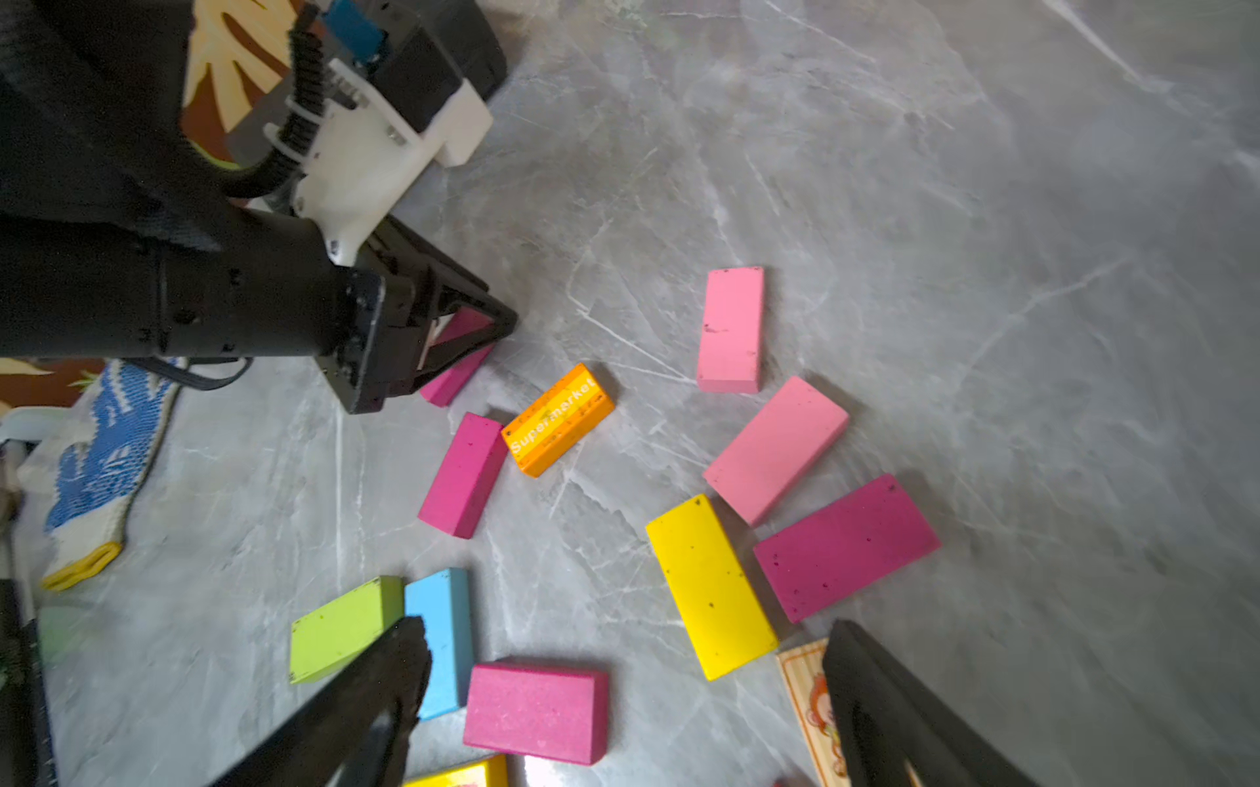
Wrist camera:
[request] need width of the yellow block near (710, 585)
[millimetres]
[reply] For the yellow block near (710, 585), the width is 29 mm.
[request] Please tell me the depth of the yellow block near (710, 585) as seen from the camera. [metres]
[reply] In this image, the depth of the yellow block near (710, 585) is roughly 0.177 m.
